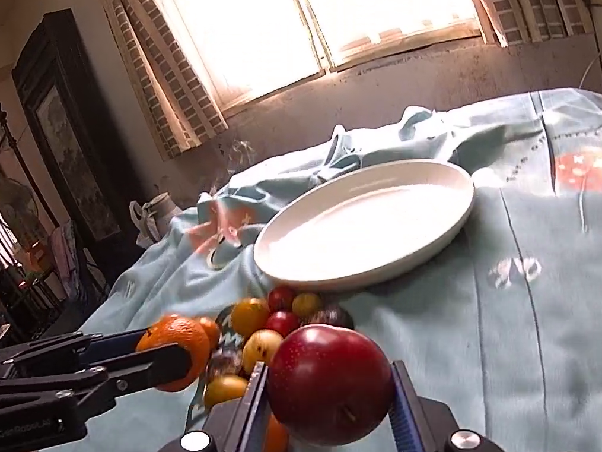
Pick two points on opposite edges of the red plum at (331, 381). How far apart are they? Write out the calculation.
Physical size ≈ 3.8 cm
Edge pixels: (321, 446), (340, 327)
Size in the image = sqrt((340 - 321)^2 + (446 - 327)^2) = 121 px
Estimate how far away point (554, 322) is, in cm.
20.9
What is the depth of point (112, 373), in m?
0.139
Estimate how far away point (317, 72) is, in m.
1.088
